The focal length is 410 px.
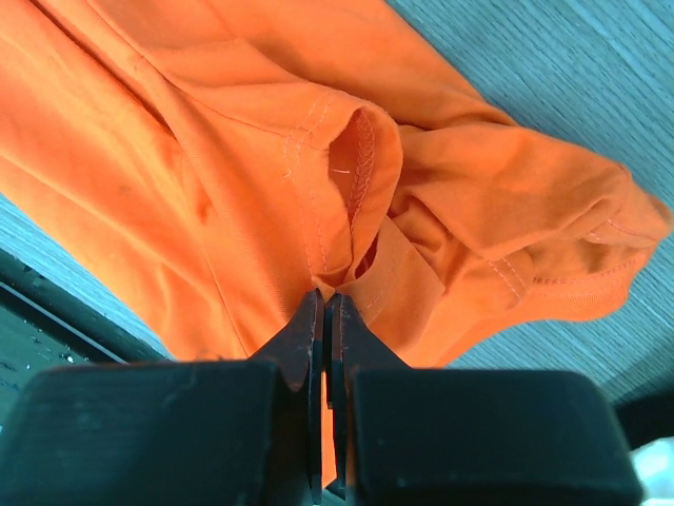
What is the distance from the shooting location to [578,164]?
0.565 feet

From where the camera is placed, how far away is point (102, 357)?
28.8cm

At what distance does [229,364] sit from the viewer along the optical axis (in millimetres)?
35

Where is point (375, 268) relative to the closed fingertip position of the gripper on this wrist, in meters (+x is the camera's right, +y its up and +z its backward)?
(0.017, 0.012, -0.008)

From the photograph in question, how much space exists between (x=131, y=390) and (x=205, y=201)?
18.0cm

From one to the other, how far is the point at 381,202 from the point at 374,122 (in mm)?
29

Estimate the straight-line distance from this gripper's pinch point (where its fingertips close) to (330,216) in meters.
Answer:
0.031

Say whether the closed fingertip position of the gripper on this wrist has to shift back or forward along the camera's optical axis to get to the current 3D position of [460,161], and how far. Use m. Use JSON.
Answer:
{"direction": "forward", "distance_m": 0.025}

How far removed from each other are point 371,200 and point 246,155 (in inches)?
2.01

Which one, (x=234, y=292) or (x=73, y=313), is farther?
(x=73, y=313)

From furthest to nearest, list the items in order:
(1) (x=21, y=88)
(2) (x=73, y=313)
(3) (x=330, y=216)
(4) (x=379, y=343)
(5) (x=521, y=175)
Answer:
1. (2) (x=73, y=313)
2. (1) (x=21, y=88)
3. (5) (x=521, y=175)
4. (3) (x=330, y=216)
5. (4) (x=379, y=343)

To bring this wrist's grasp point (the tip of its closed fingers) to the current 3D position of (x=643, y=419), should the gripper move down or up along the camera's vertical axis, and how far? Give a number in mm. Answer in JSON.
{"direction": "down", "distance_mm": 76}

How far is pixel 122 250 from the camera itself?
0.230 m

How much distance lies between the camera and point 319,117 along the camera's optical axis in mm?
142

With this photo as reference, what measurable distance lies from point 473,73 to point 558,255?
9.3 cm

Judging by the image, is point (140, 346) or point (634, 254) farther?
point (140, 346)

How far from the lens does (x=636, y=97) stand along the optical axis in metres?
0.176

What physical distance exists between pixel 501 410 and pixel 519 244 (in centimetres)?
15.8

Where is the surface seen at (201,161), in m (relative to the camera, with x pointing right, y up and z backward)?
(-0.054, 0.036, -0.163)

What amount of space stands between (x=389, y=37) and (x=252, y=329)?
0.514ft

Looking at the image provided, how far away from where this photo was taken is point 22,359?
0.932 feet

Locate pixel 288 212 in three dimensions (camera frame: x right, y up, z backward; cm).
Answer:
(-1.9, 1.5, -15.7)

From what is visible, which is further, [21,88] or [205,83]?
[21,88]

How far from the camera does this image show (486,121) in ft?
0.585

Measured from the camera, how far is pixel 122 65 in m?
0.182

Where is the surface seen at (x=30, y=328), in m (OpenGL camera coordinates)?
(-0.206, -0.051, -0.273)

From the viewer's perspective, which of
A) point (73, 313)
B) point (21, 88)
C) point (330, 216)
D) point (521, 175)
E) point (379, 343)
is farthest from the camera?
point (73, 313)
